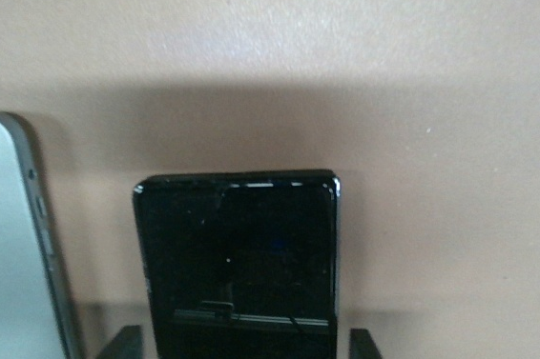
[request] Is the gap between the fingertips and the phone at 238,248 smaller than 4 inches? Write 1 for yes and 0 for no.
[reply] 1
